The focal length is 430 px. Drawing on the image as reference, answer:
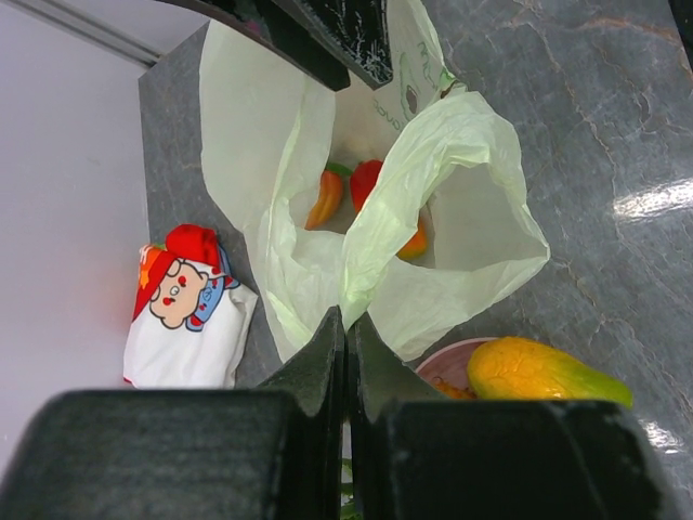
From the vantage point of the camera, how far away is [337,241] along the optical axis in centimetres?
19.9

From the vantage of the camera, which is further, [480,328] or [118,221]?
[118,221]

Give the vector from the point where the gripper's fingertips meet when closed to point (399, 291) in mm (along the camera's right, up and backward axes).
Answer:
(20, 6, -22)

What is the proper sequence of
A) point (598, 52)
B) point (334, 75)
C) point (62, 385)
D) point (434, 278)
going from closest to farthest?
point (434, 278), point (334, 75), point (598, 52), point (62, 385)

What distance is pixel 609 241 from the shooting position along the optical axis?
339mm

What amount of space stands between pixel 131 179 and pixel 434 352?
0.56 metres

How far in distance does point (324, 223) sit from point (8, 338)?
1.335 ft

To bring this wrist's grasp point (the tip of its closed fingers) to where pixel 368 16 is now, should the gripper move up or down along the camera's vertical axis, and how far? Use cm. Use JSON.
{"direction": "up", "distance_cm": 12.6}

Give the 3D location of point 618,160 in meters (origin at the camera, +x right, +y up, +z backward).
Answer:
(0.214, 0.081, -0.339)

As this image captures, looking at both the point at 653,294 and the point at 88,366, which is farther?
the point at 88,366

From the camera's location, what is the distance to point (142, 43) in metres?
0.72

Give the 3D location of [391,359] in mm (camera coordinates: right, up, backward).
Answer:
(9, -22, -95)

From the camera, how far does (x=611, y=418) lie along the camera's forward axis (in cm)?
3.2

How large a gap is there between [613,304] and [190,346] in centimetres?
47.7

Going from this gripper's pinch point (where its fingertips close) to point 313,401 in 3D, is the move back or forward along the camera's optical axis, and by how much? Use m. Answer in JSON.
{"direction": "back", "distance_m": 0.080}

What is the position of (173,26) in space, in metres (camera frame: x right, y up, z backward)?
(-0.295, 0.387, -0.691)

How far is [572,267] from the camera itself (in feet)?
1.16

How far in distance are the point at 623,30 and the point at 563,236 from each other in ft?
0.57

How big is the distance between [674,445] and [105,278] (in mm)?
682

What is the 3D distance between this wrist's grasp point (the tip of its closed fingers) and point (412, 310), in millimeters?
30

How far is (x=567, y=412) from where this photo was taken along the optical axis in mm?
32

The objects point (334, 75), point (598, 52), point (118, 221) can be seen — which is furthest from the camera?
point (118, 221)

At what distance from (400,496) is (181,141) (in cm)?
71.1

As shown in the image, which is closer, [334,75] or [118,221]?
[334,75]

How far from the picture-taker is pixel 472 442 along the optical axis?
0.101 ft

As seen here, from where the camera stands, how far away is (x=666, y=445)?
31.2 centimetres

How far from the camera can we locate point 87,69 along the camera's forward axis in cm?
66.2
